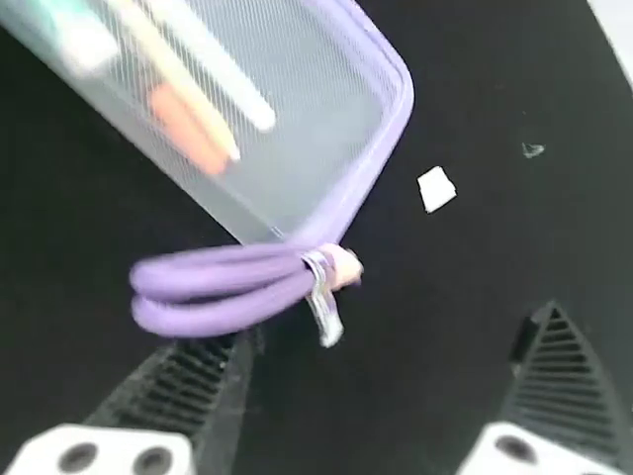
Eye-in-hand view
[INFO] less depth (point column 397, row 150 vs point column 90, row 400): point column 90, row 400
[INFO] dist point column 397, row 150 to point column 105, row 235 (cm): 16.6
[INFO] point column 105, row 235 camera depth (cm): 18.2
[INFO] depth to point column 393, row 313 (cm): 25.7
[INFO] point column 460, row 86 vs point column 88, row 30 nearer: point column 88, row 30
